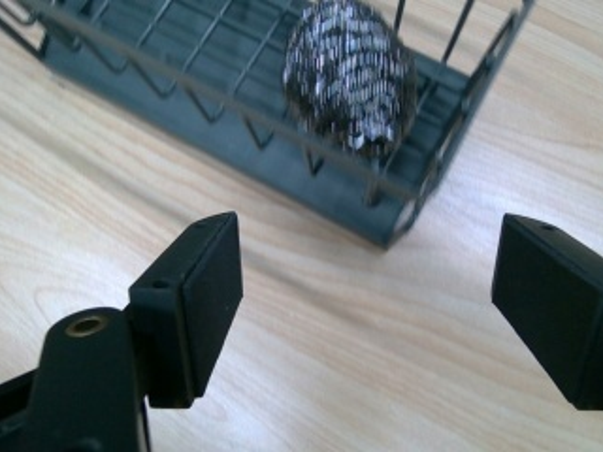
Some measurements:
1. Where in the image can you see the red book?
Not in view
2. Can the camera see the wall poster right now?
No
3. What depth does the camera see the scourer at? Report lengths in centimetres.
15.0
